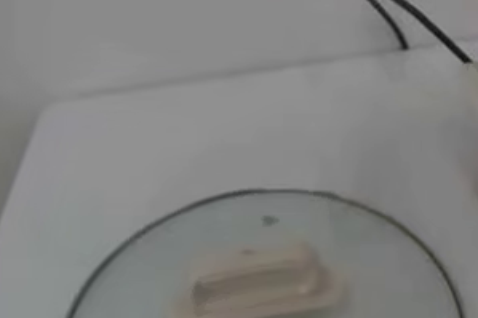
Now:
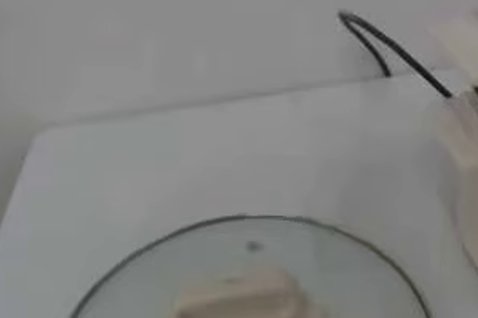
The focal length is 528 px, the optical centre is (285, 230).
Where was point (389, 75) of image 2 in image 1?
[406, 48]
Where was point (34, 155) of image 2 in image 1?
[42, 129]
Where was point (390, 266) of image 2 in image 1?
[413, 240]
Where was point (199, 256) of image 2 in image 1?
[212, 230]
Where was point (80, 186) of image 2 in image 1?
[89, 160]
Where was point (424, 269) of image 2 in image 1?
[448, 243]
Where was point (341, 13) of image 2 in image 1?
out of view
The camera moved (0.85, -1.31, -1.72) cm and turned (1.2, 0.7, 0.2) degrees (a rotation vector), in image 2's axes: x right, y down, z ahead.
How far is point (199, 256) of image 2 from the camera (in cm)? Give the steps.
Match in image 1: (212, 230)
Lens distortion: small
Without the rotation = (212, 230) rotated by (-1.2, -0.7, -0.2) degrees = (205, 241)
Disparity in y = 241 - 256 = -15 px
Pixels from centre = 241 - 230 = 11 px
Depth = (focal length × move down - pixels from centre × move ahead) / disparity = (528 × (-1.31) - 11 × (-1.72)) / (-15) = (-691.68 - (-18.92)) / (-15) = -672.76 / (-15) = 44.9 cm
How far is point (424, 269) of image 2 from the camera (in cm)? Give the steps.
Match in image 1: (448, 243)
Lens distortion: small
Without the rotation = (448, 243) rotated by (-1.2, -0.7, -0.2) degrees = (441, 253)
Disparity in x = 441 - 424 = 17 px
Pixels from centre = 441 - 285 = 156 px
Depth = (focal length × move right - pixels from centre × move ahead) / disparity = (528 × 0.85 - 156 × (-1.72)) / 17 = (448.8 - (-268.32)) / 17 = 717.12 / 17 = 42.2 cm
